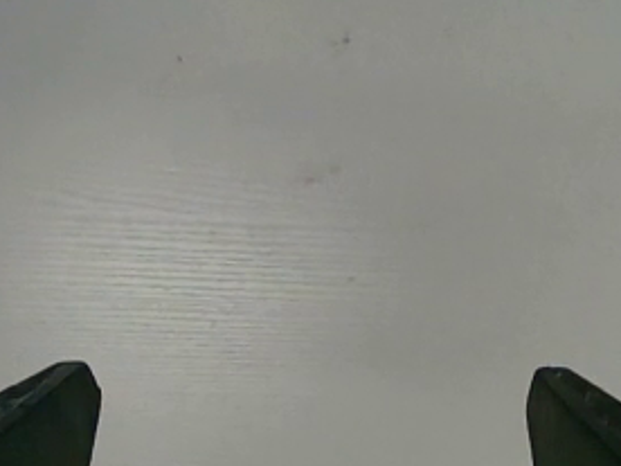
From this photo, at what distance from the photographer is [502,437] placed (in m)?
0.432

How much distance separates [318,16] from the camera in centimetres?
50.3

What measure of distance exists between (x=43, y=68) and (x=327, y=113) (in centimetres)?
15.4

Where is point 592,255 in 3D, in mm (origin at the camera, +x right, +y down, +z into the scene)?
(152, 12, 468)

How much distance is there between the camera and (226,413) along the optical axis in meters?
0.428

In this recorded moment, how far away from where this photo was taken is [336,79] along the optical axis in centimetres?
49.1

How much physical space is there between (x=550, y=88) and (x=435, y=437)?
8.24 inches

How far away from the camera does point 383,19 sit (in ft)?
1.661

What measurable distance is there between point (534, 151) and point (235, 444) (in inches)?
8.91

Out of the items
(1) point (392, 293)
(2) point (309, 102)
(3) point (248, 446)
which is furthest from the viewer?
(2) point (309, 102)

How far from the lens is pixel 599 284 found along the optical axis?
462mm

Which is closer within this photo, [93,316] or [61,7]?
[93,316]

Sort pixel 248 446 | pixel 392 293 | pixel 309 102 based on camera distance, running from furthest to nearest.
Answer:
pixel 309 102 → pixel 392 293 → pixel 248 446

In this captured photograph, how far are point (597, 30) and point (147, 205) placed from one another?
0.913 ft

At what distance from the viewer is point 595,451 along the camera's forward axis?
0.109m

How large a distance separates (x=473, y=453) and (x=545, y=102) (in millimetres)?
202

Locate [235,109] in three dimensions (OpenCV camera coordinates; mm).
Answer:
(-40, -66, 481)

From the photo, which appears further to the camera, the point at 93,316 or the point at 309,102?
the point at 309,102

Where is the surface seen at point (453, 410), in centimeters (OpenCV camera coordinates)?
(7.2, 8.9, 43.5)

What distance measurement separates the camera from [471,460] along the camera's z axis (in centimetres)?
42.7

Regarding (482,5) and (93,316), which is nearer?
(93,316)

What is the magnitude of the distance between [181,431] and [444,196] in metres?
0.184

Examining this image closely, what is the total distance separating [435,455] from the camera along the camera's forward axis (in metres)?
0.427
